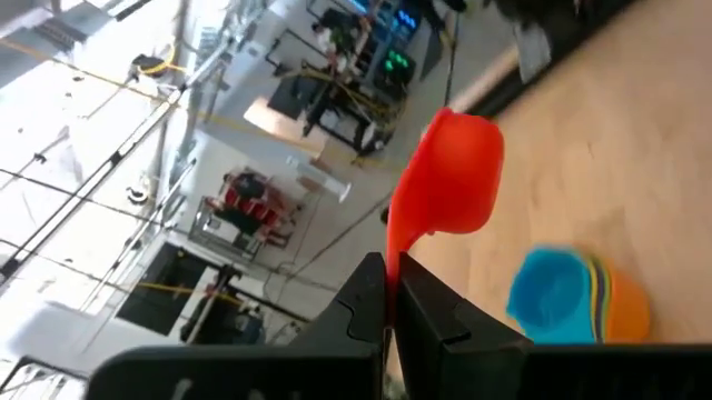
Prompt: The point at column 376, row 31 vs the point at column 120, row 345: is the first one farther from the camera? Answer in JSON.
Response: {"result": true}

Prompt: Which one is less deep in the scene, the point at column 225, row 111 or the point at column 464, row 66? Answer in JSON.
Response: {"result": "point at column 464, row 66"}

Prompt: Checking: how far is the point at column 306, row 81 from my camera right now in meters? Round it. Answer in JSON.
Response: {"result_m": 4.4}

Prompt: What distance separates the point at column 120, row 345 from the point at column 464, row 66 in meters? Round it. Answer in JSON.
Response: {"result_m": 4.4}

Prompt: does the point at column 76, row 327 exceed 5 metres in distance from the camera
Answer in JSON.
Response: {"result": false}

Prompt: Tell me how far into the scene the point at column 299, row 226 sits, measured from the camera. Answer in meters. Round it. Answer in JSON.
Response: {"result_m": 5.0}

